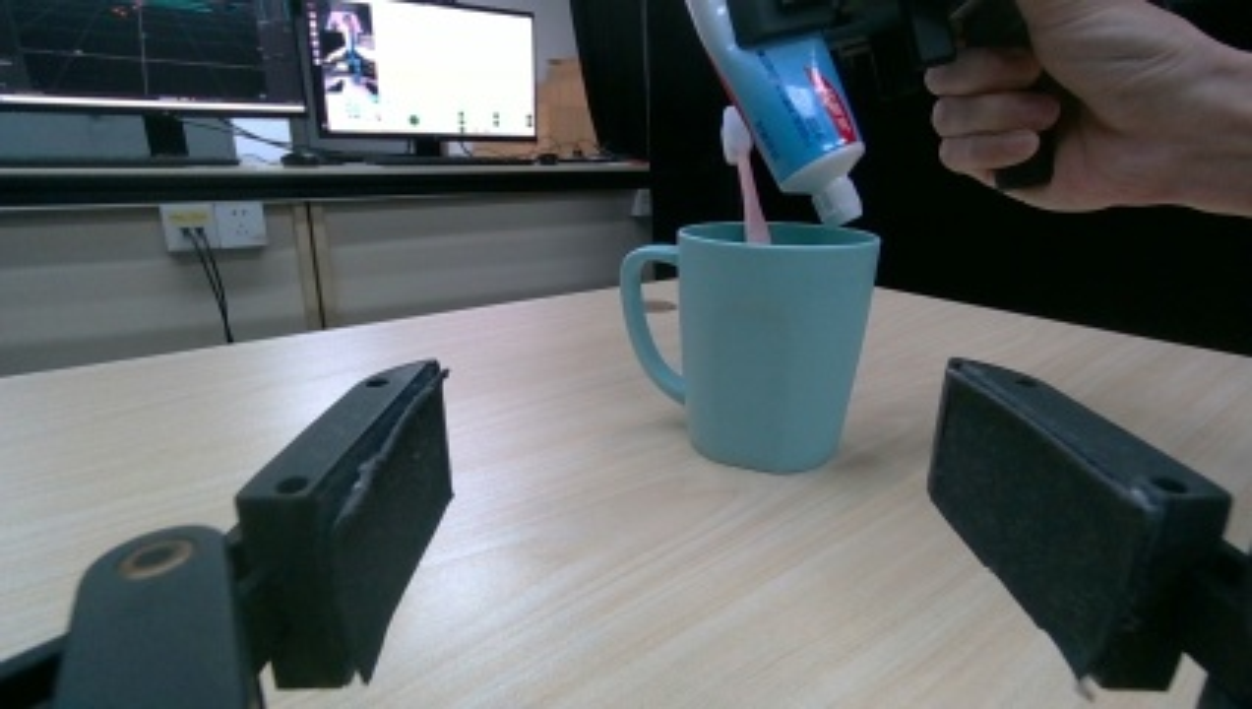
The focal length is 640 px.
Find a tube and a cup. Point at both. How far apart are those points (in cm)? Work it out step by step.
Tube: pixel (781, 78), depth ≈ 26.1 cm
Cup: pixel (775, 296), depth ≈ 25.1 cm
Gap across the image ≈ 9.0 cm
Depth gap = 26.1 − 25.1 = 1.0 cm
Straight-line distance = √(gap across the image² + depth gap²) = √(9.0² + 1.0²) = 9.1 cm
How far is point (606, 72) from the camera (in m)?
1.724
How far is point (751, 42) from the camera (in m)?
0.261
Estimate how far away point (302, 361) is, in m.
0.424
